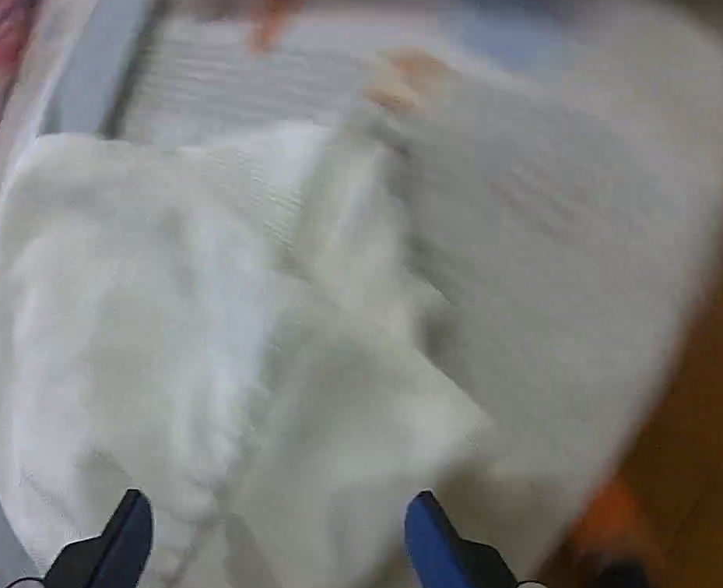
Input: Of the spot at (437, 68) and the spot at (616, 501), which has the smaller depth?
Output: spot at (616, 501)
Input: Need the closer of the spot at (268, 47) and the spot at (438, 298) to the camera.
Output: spot at (438, 298)
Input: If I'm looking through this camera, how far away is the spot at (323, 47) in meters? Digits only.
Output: 0.235
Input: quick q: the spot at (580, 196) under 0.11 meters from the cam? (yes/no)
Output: No.
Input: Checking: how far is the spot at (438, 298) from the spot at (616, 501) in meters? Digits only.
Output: 0.118
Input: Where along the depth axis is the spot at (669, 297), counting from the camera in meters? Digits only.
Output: 0.168
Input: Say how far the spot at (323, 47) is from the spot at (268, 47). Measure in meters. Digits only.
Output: 0.041
